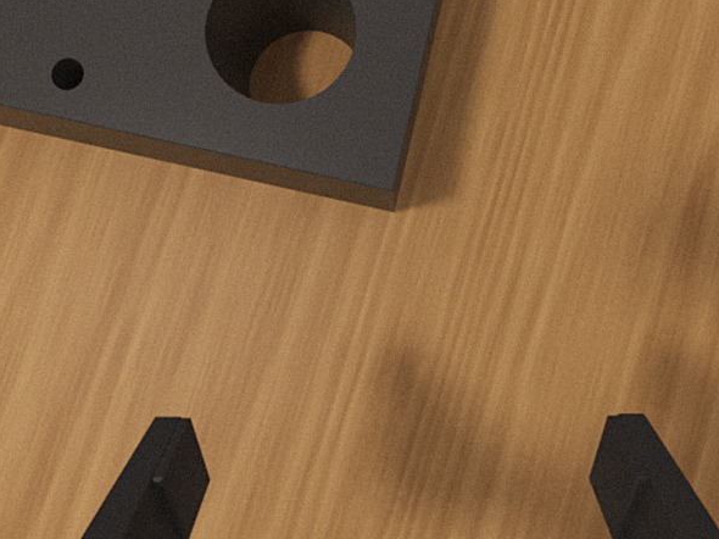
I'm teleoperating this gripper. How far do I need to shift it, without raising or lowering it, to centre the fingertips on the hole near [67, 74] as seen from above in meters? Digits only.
0.153
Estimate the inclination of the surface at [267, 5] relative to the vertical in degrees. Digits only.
0
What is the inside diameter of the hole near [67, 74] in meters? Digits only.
0.011
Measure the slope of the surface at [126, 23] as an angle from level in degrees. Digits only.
0
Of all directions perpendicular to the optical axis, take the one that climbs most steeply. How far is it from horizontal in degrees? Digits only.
5
